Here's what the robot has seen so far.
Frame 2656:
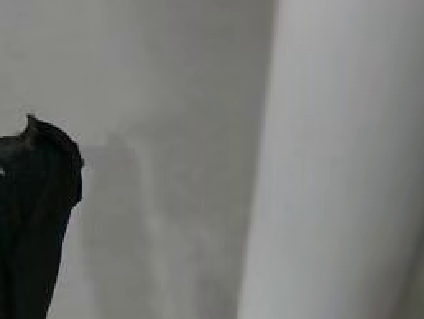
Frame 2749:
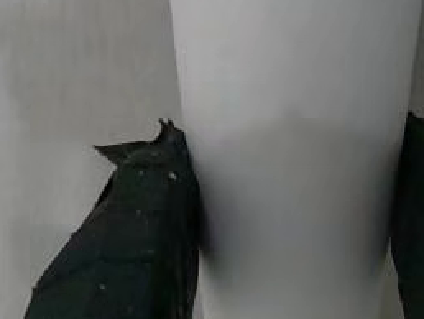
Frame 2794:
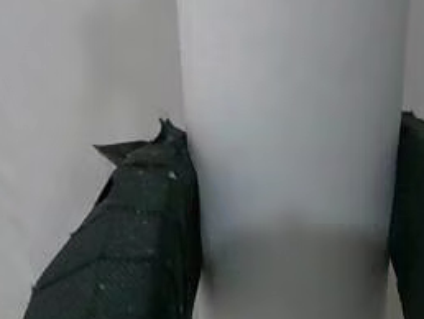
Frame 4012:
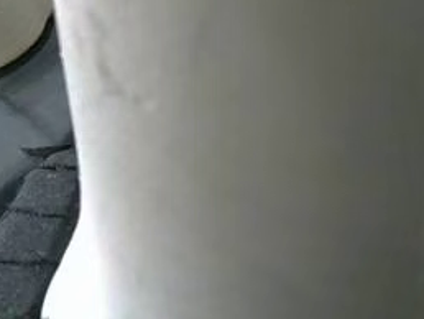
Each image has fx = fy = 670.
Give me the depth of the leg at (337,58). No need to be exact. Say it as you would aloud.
Six centimetres
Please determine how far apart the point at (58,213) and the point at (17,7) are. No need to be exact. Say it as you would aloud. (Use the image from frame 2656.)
Six centimetres
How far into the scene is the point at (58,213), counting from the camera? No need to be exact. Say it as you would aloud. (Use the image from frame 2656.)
Ten centimetres
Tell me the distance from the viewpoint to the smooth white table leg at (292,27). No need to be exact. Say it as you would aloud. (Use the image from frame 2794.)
Eight centimetres
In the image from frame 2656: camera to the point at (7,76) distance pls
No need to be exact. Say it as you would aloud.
Fourteen centimetres
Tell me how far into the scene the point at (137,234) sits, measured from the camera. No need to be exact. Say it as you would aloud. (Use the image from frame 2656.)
Sixteen centimetres
